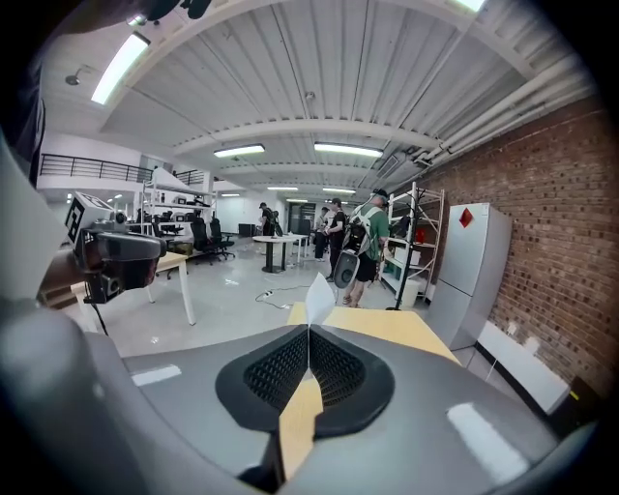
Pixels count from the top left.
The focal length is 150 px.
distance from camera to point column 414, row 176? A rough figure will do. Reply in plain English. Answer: Roughly 2.7 m from the viewpoint.
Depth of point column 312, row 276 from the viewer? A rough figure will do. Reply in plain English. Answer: Roughly 3.3 m.
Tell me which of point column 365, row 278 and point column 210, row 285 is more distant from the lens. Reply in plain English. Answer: Probably point column 210, row 285.
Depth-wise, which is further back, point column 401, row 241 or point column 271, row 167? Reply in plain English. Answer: Point column 271, row 167.
